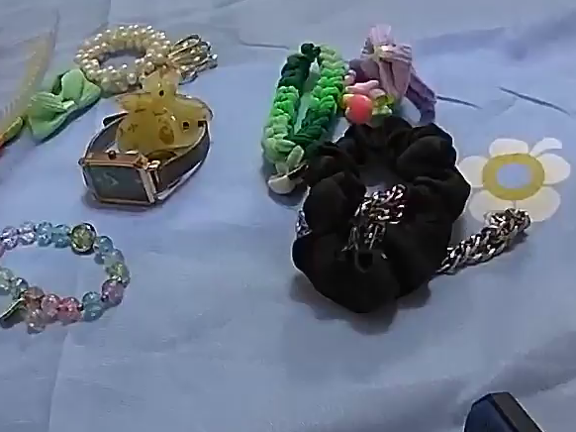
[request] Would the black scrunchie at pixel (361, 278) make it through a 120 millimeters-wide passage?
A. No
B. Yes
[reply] B
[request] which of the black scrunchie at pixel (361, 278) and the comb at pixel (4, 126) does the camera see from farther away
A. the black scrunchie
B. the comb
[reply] B
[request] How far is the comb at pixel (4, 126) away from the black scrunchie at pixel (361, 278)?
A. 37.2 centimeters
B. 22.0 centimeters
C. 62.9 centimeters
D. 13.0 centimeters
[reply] B
